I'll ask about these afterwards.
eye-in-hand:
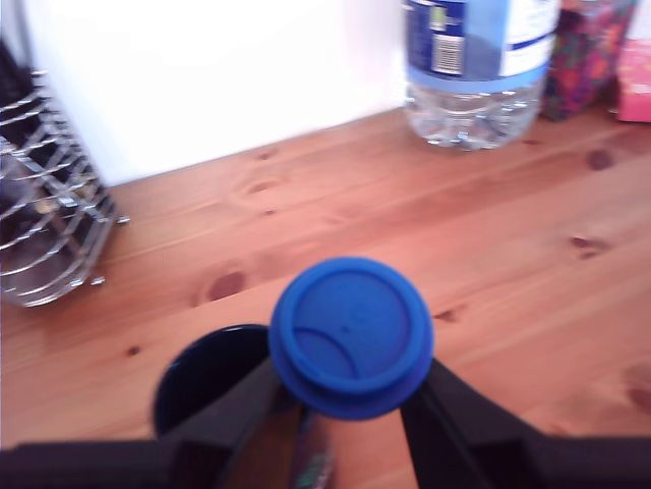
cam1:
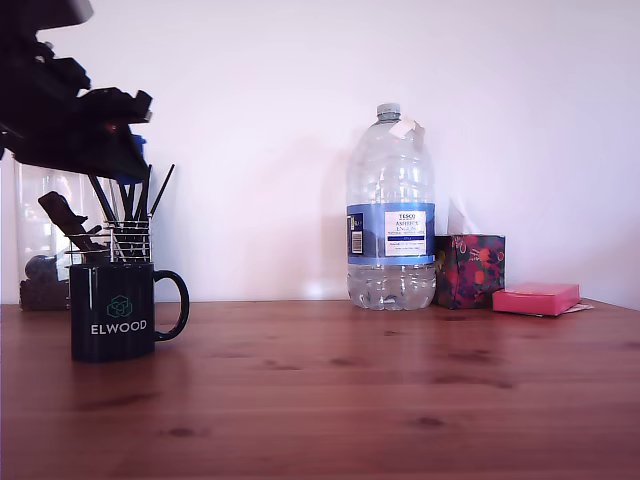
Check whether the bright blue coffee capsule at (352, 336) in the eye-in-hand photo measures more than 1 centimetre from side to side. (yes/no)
Yes
